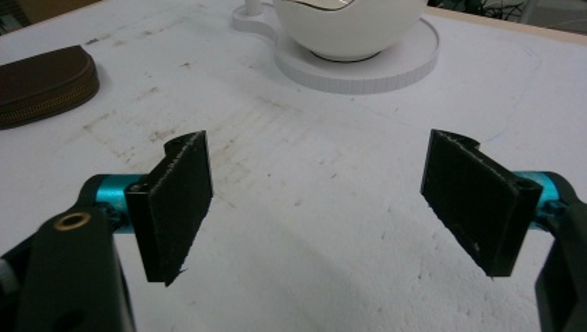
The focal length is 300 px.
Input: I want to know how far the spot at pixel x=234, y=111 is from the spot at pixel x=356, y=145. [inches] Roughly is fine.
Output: about 4 inches
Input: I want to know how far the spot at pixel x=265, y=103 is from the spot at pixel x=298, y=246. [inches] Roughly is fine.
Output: about 6 inches
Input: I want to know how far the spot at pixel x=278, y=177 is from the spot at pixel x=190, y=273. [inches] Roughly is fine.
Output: about 3 inches
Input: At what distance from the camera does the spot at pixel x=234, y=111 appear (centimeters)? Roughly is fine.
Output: about 26 centimeters
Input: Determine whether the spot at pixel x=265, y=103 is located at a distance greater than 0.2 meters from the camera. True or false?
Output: true
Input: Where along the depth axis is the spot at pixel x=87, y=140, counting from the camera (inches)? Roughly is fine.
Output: about 10 inches
